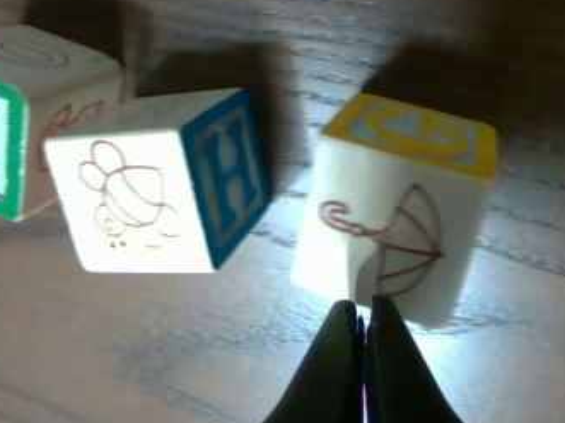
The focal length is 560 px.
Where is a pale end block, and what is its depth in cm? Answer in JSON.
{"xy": [405, 161], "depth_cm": 9.1}
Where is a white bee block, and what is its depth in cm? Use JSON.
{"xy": [163, 186], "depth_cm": 10.1}
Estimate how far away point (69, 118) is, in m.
0.12
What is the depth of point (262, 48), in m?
0.12
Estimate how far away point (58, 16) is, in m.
0.13
